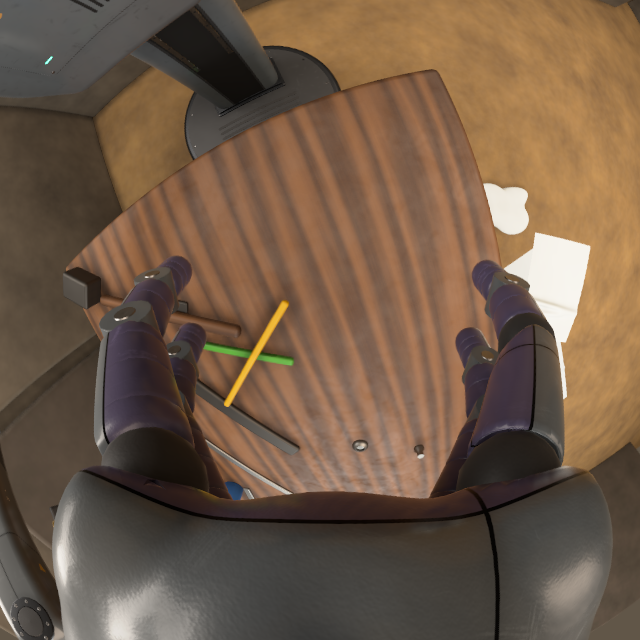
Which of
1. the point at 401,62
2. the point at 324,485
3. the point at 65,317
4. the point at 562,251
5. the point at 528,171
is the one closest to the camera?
the point at 324,485

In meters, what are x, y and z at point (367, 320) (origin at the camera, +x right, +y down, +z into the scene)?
(0.082, 0.001, 0.482)

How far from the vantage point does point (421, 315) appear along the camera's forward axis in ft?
1.544

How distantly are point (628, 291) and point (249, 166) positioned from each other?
7.788 ft

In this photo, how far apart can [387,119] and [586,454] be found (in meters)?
3.507

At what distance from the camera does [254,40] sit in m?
0.435

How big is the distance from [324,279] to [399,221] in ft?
0.507

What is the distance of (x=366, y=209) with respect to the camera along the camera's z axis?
16.03 inches

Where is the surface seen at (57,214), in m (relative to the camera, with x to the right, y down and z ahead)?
(-1.099, -0.442, 0.744)

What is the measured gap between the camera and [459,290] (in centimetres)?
44.6

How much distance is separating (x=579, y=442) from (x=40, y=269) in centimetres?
388.3

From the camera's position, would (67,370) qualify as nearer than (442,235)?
No

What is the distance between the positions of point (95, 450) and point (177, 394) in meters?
1.088

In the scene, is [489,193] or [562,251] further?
[562,251]

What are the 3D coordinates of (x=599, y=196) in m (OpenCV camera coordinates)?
(1.596, -0.705, 0.908)

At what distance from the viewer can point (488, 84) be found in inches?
31.55

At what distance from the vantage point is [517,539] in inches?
0.82

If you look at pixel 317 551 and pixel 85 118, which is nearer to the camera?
pixel 317 551

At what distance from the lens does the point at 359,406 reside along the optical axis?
1.838 ft

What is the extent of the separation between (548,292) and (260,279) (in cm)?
153.5

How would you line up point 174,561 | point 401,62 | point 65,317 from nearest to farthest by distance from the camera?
point 174,561, point 65,317, point 401,62

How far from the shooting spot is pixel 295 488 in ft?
2.316

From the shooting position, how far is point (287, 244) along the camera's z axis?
0.439 meters
